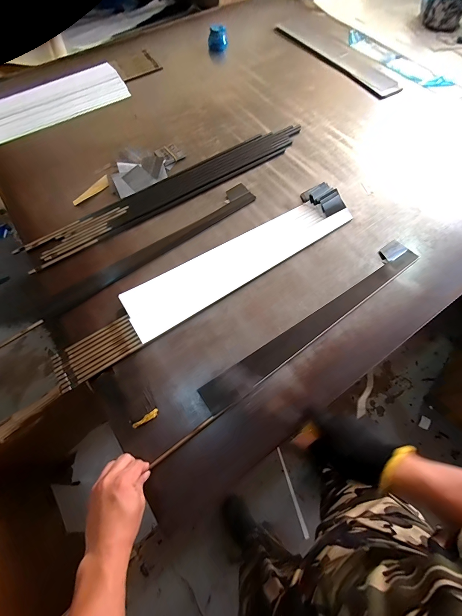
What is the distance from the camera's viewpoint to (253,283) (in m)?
0.616

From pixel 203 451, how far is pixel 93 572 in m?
0.873

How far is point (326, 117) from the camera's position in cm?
85.1

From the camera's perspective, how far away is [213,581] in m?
1.000

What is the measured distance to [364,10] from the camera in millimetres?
1090

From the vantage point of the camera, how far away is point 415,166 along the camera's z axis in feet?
3.469

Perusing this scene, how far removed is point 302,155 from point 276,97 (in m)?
0.291

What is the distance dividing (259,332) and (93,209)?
53.9 cm

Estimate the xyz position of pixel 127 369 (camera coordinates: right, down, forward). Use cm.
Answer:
(-20.2, 11.9, 53.4)

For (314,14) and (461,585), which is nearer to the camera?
(461,585)

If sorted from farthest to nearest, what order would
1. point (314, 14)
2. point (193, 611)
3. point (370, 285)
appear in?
point (314, 14), point (193, 611), point (370, 285)

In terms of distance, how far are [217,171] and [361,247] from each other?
17.12 inches

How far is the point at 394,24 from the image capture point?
1.038m

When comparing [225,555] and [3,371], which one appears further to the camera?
[3,371]

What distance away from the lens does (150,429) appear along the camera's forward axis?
49.5 centimetres

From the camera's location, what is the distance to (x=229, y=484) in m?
1.126

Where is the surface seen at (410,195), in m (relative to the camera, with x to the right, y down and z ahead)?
(0.740, -0.464, 1.135)

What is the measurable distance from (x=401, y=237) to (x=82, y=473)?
4.414ft

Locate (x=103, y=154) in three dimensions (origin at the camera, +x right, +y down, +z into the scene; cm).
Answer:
(-35.7, -42.9, 77.1)

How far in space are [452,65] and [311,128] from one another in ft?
1.960

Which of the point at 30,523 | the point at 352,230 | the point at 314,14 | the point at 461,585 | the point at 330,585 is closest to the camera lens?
the point at 461,585

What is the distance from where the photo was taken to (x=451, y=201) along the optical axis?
1.116 meters

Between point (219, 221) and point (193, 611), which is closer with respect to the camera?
point (219, 221)
